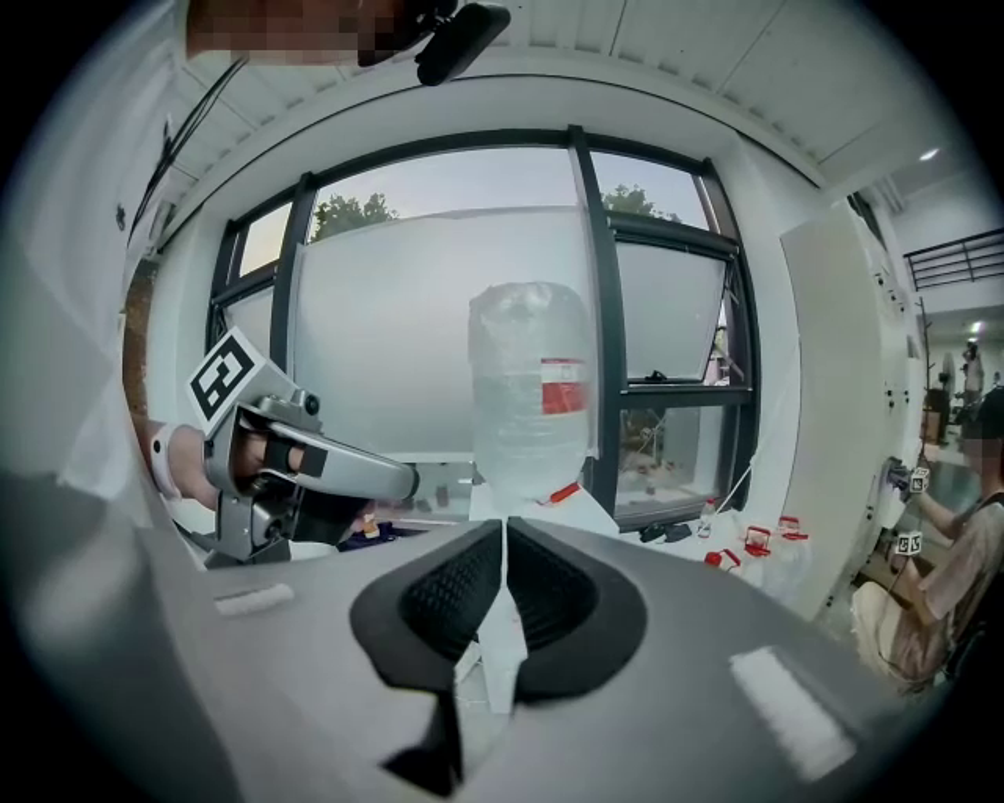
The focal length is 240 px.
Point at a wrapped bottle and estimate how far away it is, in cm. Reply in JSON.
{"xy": [534, 367], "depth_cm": 41.0}
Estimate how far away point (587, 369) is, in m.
0.457
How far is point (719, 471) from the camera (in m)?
1.155
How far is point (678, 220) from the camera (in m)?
1.001
